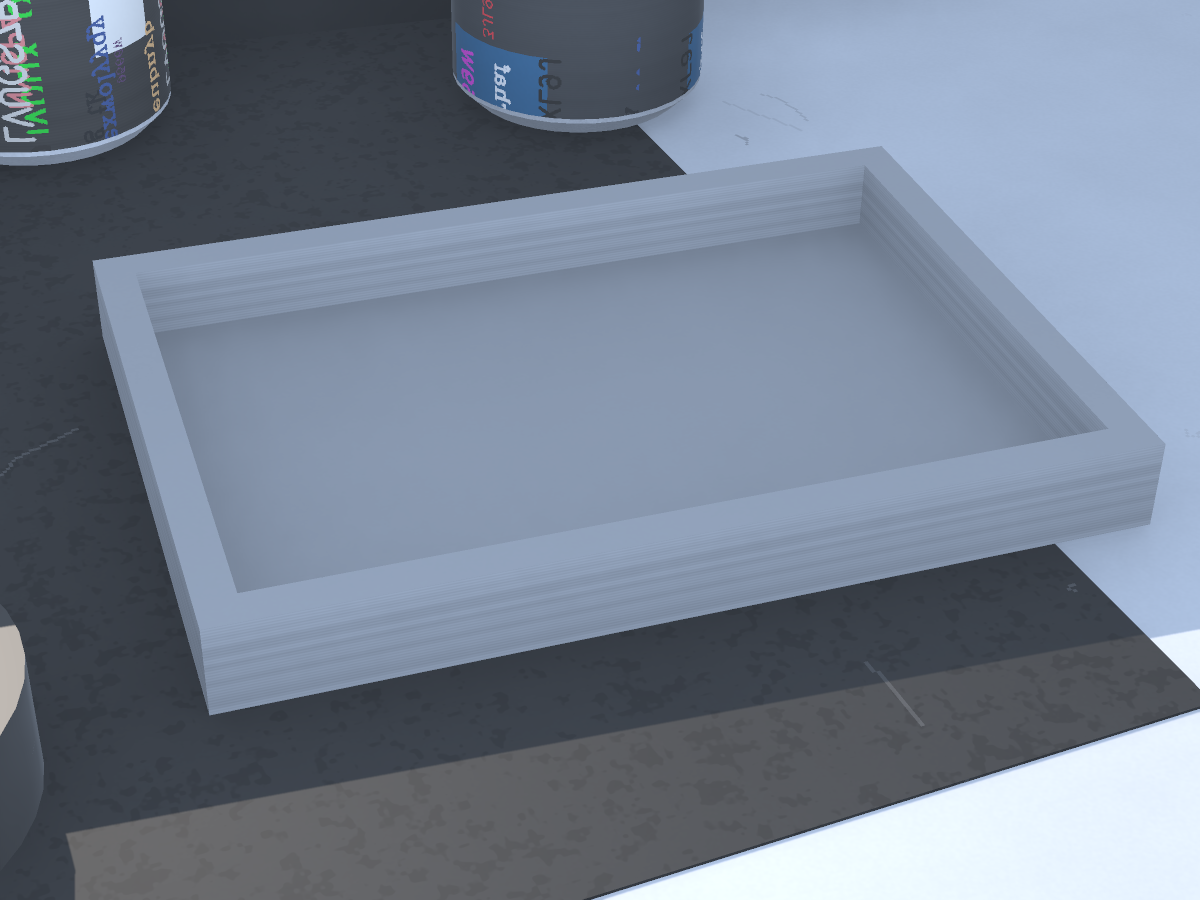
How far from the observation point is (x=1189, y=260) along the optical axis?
0.42m

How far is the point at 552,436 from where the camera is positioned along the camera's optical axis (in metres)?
0.36

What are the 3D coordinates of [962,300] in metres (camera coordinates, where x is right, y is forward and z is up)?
(0.063, 0.382, 0.026)

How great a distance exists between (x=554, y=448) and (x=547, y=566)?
48 mm

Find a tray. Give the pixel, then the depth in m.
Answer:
[592, 418], 0.363 m

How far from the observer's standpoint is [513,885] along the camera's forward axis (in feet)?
0.92

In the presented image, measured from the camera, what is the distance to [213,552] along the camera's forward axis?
0.31 meters

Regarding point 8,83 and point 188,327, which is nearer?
point 188,327

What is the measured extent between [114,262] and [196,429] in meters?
0.04

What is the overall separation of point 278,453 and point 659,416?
0.06 m

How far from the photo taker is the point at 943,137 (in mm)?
457

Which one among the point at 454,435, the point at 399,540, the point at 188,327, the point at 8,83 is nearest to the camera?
the point at 399,540

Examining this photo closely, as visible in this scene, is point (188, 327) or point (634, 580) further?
point (188, 327)

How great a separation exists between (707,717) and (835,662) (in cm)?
2.3

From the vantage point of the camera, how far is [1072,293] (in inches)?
15.95

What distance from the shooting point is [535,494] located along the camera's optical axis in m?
0.34

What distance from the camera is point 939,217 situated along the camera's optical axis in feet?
1.30

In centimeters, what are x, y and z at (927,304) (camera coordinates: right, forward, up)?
(5.9, 39.4, 2.6)
